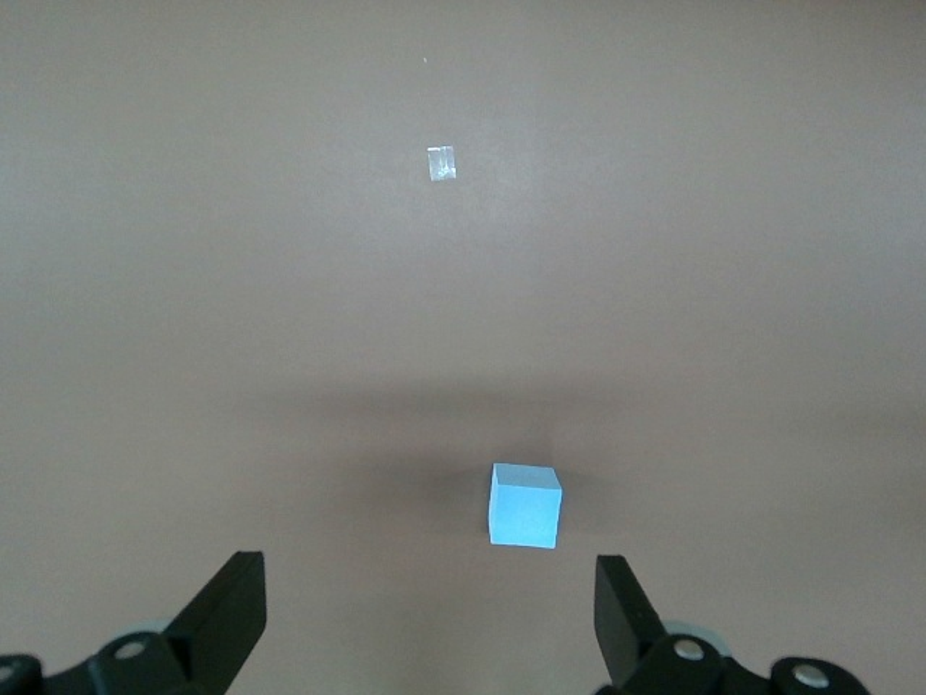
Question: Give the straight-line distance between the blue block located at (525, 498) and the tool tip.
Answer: 36.8 centimetres.

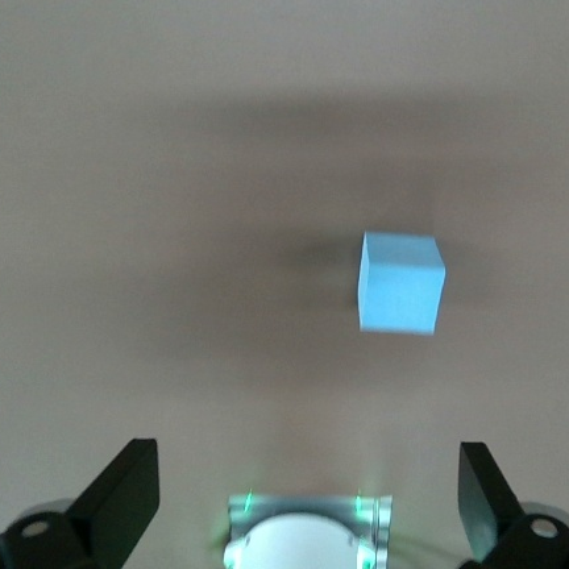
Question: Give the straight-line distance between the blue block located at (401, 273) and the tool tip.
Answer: 24.7 centimetres.

